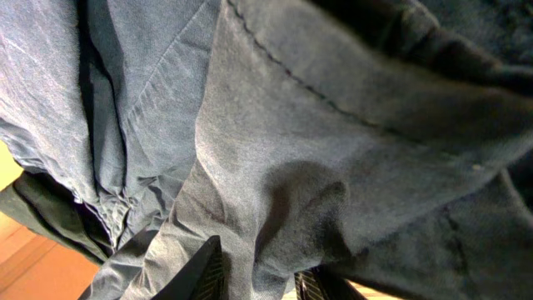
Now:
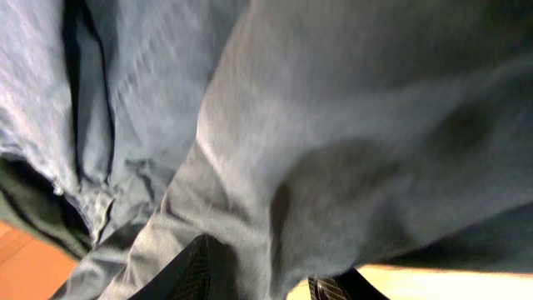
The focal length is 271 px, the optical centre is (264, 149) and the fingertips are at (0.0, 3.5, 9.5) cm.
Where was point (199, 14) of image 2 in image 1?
[190, 65]
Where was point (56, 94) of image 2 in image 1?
[75, 127]
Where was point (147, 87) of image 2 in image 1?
[152, 118]
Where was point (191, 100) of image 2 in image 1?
[189, 129]
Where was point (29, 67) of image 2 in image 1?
[52, 106]
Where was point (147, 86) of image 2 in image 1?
[152, 117]
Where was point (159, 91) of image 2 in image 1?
[162, 122]
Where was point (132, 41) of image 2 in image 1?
[137, 82]
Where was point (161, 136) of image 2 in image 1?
[167, 157]
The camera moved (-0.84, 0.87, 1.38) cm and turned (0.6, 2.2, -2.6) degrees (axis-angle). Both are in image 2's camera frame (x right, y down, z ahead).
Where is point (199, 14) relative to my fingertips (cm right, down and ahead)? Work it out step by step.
Match in image 1: (190, 65)
Lens distortion: small
Without the rotation = (190, 65) rotated by (-0.6, -2.2, 2.6) degrees = (183, 64)
Parallax in y = 64 - 14 = 50 px
Pixels from centre = 64 - 149 = -85 px
Depth = (focal length * move down - pixels from centre * move ahead) / parallax = (271 * 0.87 - (-85) * 1.38) / 50 = (235.77 - (-117.3)) / 50 = 353.07 / 50 = 7.1 cm
Right of the camera = (x - centre x) * depth / focal length = (199 - 264) * 7.1 / 271 = -1.7 cm
Down from the camera = (y - centre y) * depth / focal length = (14 - 149) * 7.1 / 271 = -3.5 cm
Offset = (right, down, depth) - fingertips = (-1.7, -3.5, 7.1) - (0.0, 3.5, 9.5) = (-1.7, -7.0, -2.4) cm
Is that point where the fingertips would close? no
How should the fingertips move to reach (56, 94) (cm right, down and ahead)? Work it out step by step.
Match in image 1: (75, 127)
Lens distortion: small
Without the rotation = (75, 127) rotated by (-0.6, -2.2, 2.6) degrees = (60, 120)
Parallax in y = 120 - 94 = 26 px
Pixels from centre = 120 - 149 = -29 px
Depth = (focal length * move down - pixels from centre * move ahead) / parallax = (271 * 0.87 - (-29) * 1.38) / 26 = (235.77 - (-40.02)) / 26 = 275.79 / 26 = 10.6 cm
Right of the camera = (x - centre x) * depth / focal length = (56 - 264) * 10.6 / 271 = -8.1 cm
Down from the camera = (y - centre y) * depth / focal length = (94 - 149) * 10.6 / 271 = -2.2 cm
Offset = (right, down, depth) - fingertips = (-8.1, -2.2, 10.6) - (0.0, 3.5, 9.5) = (-8.1, -5.7, 1.1) cm
Is that point where the fingertips would close? no
